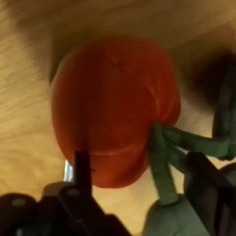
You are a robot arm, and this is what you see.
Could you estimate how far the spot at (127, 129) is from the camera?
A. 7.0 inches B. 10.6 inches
A
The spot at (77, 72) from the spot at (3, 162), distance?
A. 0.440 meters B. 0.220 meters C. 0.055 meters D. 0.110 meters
D
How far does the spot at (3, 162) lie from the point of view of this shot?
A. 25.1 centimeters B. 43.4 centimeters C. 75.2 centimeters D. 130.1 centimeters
A
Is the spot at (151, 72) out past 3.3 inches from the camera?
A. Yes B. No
A
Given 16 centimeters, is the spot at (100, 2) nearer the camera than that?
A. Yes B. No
B
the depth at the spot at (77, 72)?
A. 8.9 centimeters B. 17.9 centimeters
B
